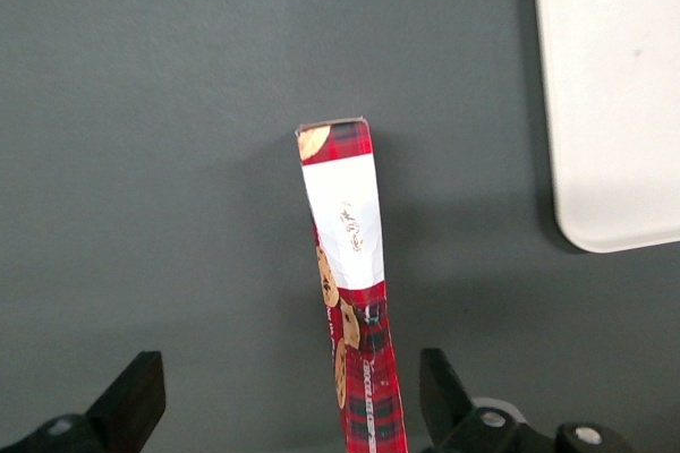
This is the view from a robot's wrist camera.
Q: Looking at this image, would you say the tray seen at (623, 82) sits within 0.4 m of the gripper's fingertips in a direct line? (yes/no)
A: Yes.
Q: Which direction, right or left, gets the box seen at (348, 274) over to the tray seen at (623, 82)?
A: right
Q: If someone slid the tray seen at (623, 82) over to the box seen at (348, 274), would it travel up or down in the frame?
A: down
